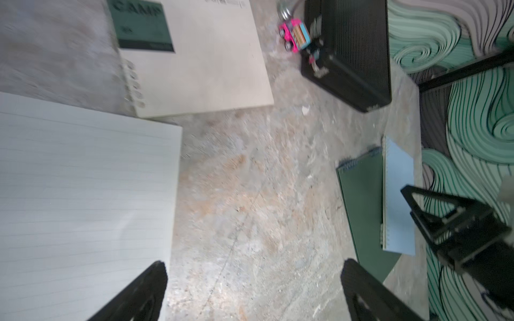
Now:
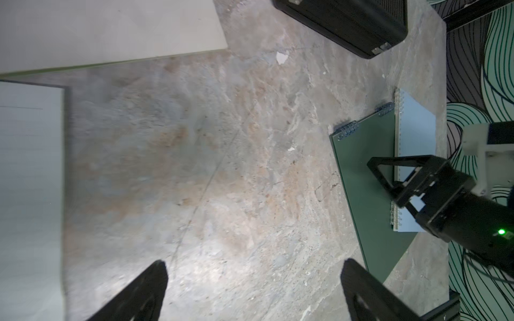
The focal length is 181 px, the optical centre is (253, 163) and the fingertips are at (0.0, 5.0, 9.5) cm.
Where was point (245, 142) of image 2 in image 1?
[280, 169]
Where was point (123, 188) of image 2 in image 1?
[205, 195]
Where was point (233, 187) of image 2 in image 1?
[271, 202]
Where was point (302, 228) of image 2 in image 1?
[316, 238]
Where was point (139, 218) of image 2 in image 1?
[213, 217]
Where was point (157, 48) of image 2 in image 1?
[234, 103]
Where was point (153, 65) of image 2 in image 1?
[228, 112]
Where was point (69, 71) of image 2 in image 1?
[184, 115]
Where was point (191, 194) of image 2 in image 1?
[244, 203]
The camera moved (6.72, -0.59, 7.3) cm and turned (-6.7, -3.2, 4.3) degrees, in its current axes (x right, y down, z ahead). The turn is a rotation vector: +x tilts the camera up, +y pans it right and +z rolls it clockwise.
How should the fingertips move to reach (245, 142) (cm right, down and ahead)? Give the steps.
In image 1: (280, 169)
Lens distortion: small
Without the rotation = (280, 169) rotated by (6.7, 3.2, -4.3) degrees = (290, 145)
Parallax in x = 290 - 245 = 45 px
Pixels from centre = 290 - 253 = 37 px
Depth = (focal length * move right - pixels from centre * move ahead) / parallax = (181 * 6.72 - 37 * 7.3) / 45 = (1216.32 - 270.1) / 45 = 946.22 / 45 = 21.0 cm
Right of the camera ~ -0.9 cm
Down from the camera ~ -2.3 cm
Offset = (right, down, depth) - fingertips = (-0.9, -2.3, 21.0) - (0.0, 5.0, 9.5) = (-0.9, -7.3, 11.5) cm
Is that point where the fingertips would close? no
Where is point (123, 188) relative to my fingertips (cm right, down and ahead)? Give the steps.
In image 1: (205, 195)
Lens distortion: small
Without the rotation = (205, 195) rotated by (6.7, 3.2, -4.3) degrees = (218, 176)
Parallax in x = 218 - 123 = 95 px
Pixels from centre = 218 - 253 = -35 px
Depth = (focal length * move right - pixels from centre * move ahead) / parallax = (181 * 6.72 - (-35) * 7.3) / 95 = (1216.32 - (-255.5)) / 95 = 1471.82 / 95 = 15.5 cm
Right of the camera ~ -11.2 cm
Down from the camera ~ 2.0 cm
Offset = (right, down, depth) - fingertips = (-11.2, 2.0, 15.5) - (0.0, 5.0, 9.5) = (-11.2, -3.0, 6.0) cm
Is that point where the fingertips would close? no
